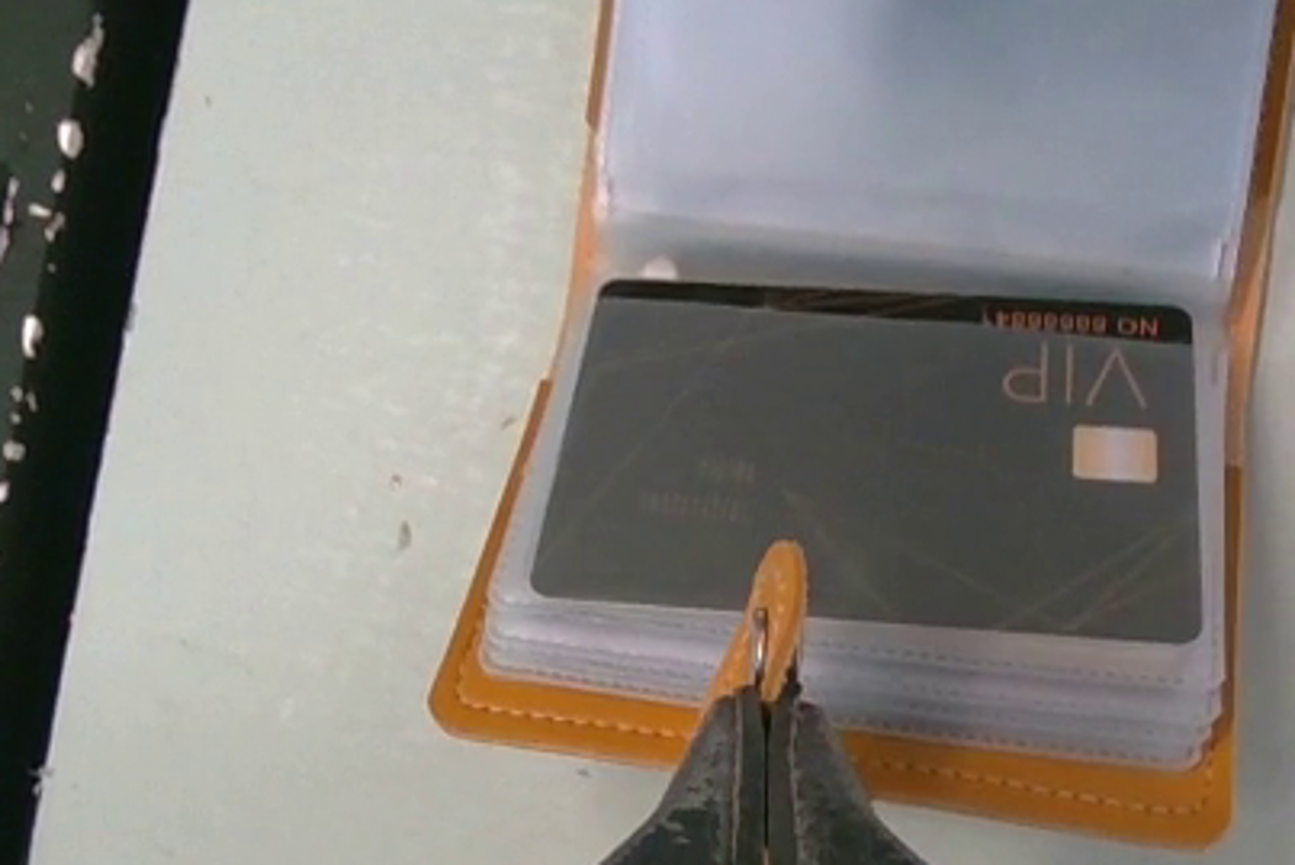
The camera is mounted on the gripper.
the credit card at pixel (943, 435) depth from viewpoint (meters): 0.188
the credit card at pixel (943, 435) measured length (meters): 0.086
